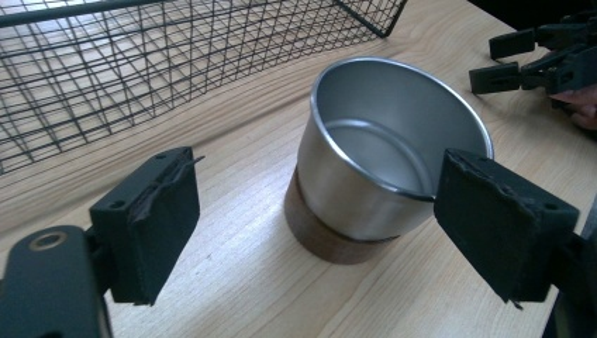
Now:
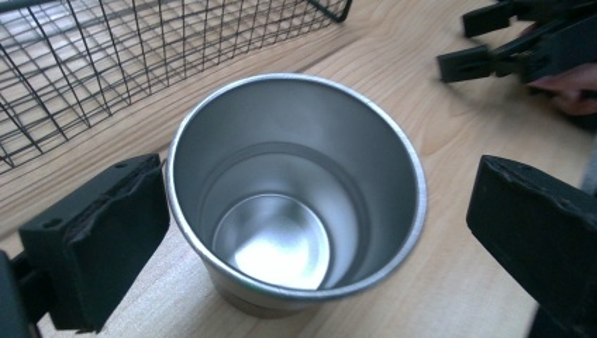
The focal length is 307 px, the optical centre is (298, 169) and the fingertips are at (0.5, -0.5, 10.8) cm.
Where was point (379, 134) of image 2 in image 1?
[449, 110]
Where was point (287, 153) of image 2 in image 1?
[360, 129]
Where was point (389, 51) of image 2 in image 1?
[426, 64]
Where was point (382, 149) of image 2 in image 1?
[449, 124]
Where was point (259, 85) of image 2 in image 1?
[357, 65]
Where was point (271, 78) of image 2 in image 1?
[365, 60]
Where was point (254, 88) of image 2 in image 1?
[353, 67]
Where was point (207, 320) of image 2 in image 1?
[285, 263]
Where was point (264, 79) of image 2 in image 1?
[361, 60]
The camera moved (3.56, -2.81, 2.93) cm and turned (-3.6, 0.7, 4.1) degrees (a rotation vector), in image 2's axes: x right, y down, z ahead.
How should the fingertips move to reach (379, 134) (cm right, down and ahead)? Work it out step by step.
Same point in image 1: (449, 110)
Lens distortion: small
Without the rotation = (449, 110) rotated by (3.6, -0.7, -4.1) degrees = (441, 79)
Disparity in x = 441 - 379 = 62 px
Pixels from centre = 441 - 298 = 143 px
Depth = (focal length · move right - pixels from centre · move ahead) / disparity = (307 · 3.56 - 143 · 2.93) / 62 = (1092.92 - 418.99) / 62 = 673.93 / 62 = 10.9 cm
Right of the camera = (x - centre x) · depth / focal length = (379 - 298) · 10.9 / 307 = 2.9 cm
Down from the camera = (y - centre y) · depth / focal length = (134 - 169) · 10.9 / 307 = -1.2 cm
From the fingertips = (right, down, depth) - fingertips = (2.9, -1.2, 10.9) - (0.5, -0.5, 10.8) = (2.4, -0.7, 0.1) cm
Between the fingers? maybe
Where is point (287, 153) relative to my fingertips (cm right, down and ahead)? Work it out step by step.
Same point in image 1: (360, 129)
Lens distortion: small
Without the rotation = (360, 129) rotated by (3.6, -0.7, -4.1) degrees = (353, 105)
Disparity in x = 353 - 287 = 66 px
Pixels from centre = 353 - 298 = 55 px
Depth = (focal length · move right - pixels from centre · move ahead) / disparity = (307 · 3.56 - 55 · 2.93) / 66 = (1092.92 - 161.15) / 66 = 931.77 / 66 = 14.1 cm
Right of the camera = (x - centre x) · depth / focal length = (287 - 298) · 14.1 / 307 = -0.5 cm
Down from the camera = (y - centre y) · depth / focal length = (153 - 169) · 14.1 / 307 = -0.7 cm
From the fingertips = (right, down, depth) - fingertips = (-0.5, -0.7, 14.1) - (0.5, -0.5, 10.8) = (-1.0, -0.2, 3.3) cm
Between the fingers? no
